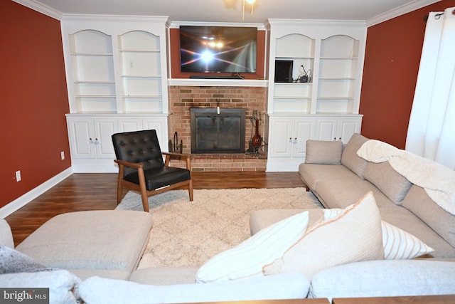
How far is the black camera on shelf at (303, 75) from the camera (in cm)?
519.5
